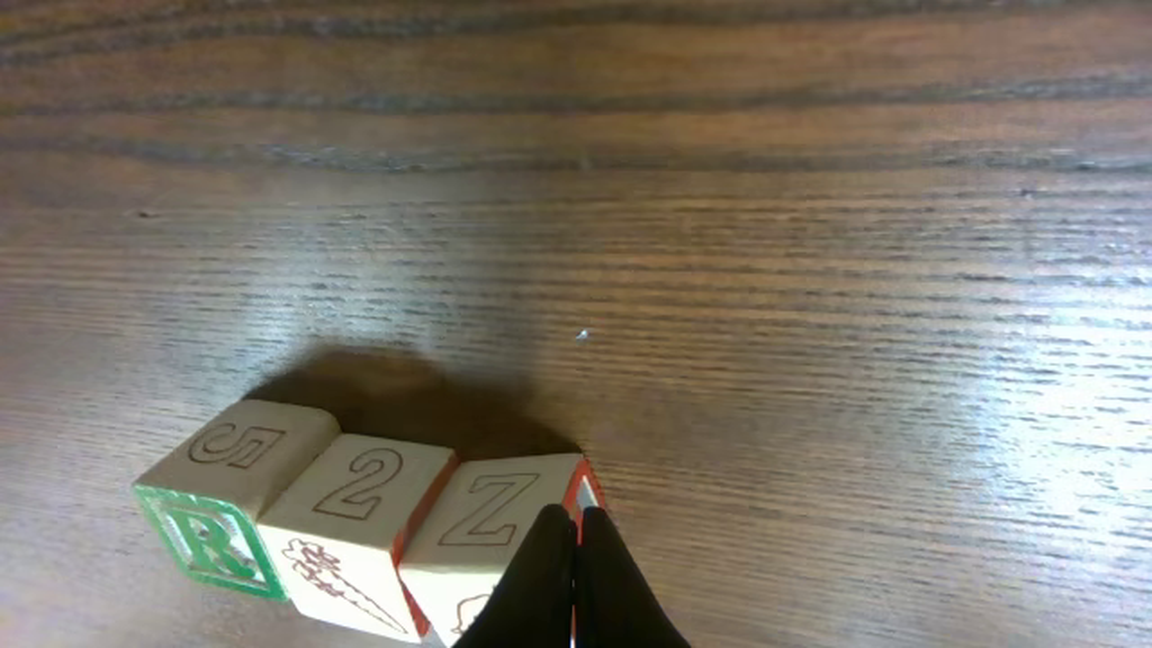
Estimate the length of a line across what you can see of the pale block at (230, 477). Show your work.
Real size ≈ 4.1 cm
Endpoints: (197, 578), (255, 402)
Size in pixels = √((255 − 197)² + (578 − 402)²) = 185 px
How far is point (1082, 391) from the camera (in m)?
0.087
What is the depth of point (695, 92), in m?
0.083
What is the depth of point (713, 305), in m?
0.098
